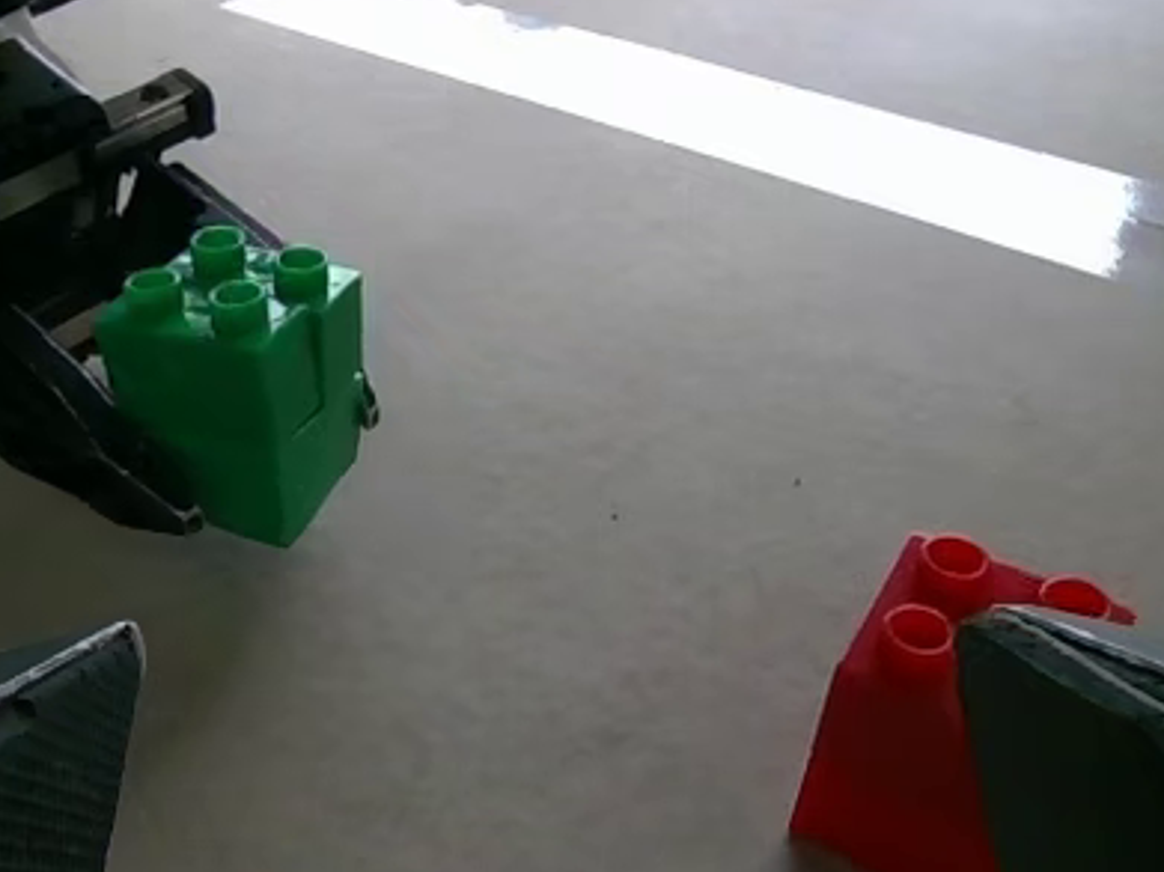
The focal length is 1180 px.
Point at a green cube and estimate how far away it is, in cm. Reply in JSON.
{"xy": [236, 343], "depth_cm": 18.4}
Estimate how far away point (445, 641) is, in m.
0.203
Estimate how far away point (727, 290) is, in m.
0.283
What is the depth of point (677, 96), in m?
0.367
